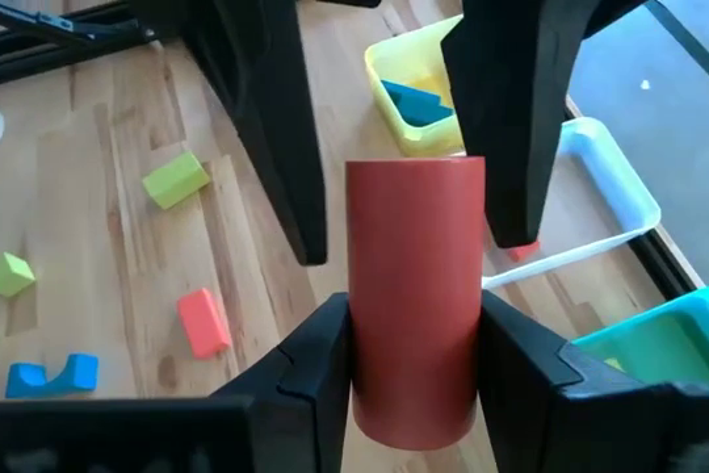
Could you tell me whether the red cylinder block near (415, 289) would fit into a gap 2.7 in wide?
yes
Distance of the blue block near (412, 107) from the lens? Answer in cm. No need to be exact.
Depth: 48 cm.
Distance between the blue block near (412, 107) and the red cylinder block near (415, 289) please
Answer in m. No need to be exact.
They're about 0.43 m apart.
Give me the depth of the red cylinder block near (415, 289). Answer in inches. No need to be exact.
Close to 3 in.
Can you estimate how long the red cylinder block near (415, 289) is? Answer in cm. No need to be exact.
Looks like 6 cm.
